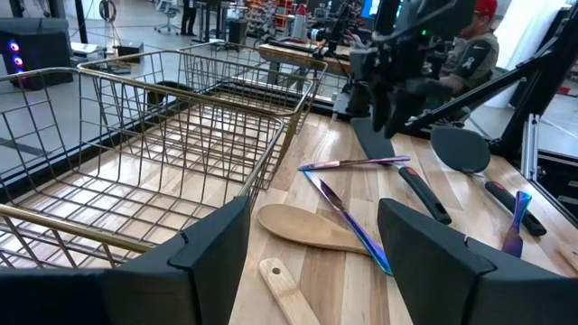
gripper has to go left to reach the slim black utensil handle at (410, 175)? Write 1 for yes and 0 for no.
0

left or right of the gripper, the iridescent utensil at (318, 183)?
Right.

distance gripper fingertips→the wooden spoon at (300, 226)? Roughly is fine.
253 mm.

Along the tool's pointing axis, how far past the tip is the iridescent utensil at (318, 183)? Roughly is fine.
320 mm.

